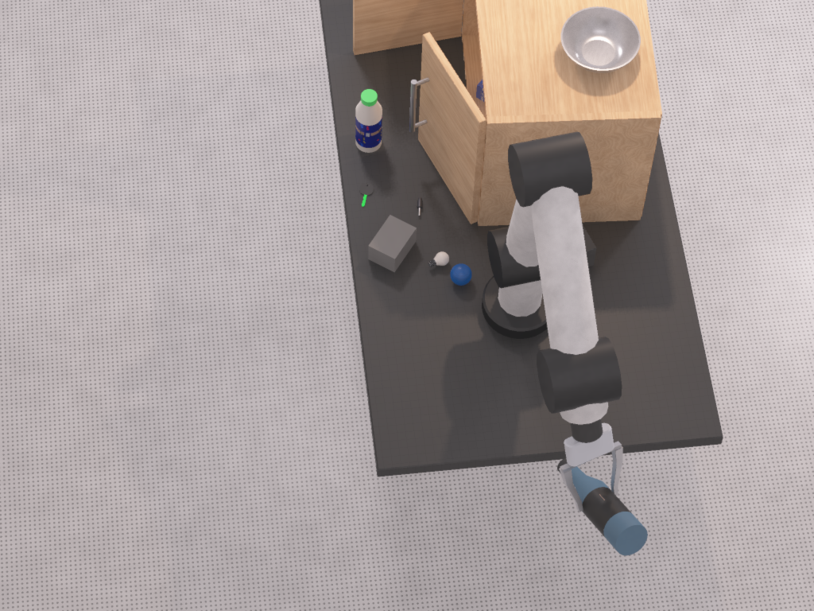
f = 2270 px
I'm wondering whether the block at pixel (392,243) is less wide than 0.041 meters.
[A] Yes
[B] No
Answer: [B] No
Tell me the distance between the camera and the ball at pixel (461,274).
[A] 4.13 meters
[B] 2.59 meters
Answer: [A] 4.13 meters
